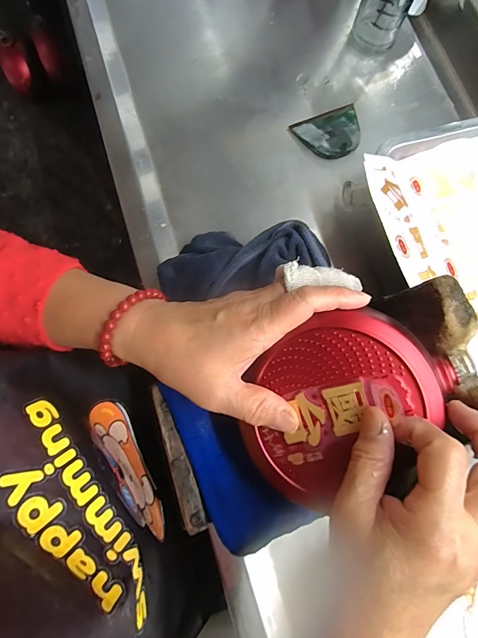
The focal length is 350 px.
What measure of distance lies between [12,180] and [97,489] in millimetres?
799

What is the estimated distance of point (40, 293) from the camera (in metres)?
0.265

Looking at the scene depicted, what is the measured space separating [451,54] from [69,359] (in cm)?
60.0

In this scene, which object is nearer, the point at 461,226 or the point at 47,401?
the point at 47,401

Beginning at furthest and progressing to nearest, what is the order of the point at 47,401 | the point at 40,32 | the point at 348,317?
the point at 40,32, the point at 47,401, the point at 348,317

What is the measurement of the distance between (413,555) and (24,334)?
0.283 m

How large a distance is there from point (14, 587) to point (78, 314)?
0.476ft

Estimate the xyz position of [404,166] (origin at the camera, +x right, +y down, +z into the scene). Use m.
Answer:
(0.161, -0.149, 0.319)

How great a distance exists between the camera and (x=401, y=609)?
0.174 meters

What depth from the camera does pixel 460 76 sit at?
42.8 cm

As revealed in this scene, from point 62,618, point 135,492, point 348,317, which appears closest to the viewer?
point 62,618

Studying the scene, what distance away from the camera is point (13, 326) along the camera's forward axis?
0.907 feet

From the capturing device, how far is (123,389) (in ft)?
1.165

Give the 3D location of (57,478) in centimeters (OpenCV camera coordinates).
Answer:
(-11.2, 9.7, 24.0)

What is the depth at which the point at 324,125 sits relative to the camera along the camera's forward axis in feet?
1.264

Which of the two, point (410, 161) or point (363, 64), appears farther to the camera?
point (363, 64)

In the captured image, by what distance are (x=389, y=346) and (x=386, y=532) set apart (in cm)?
9.8

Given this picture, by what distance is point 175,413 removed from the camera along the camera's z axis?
0.977 feet

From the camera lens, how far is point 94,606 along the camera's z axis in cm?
19.7

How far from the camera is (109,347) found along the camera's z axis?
0.814 ft

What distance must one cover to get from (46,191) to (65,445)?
727 millimetres

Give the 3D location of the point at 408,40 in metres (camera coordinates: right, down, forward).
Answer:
(0.239, -0.392, 0.439)

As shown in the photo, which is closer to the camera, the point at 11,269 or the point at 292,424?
the point at 292,424
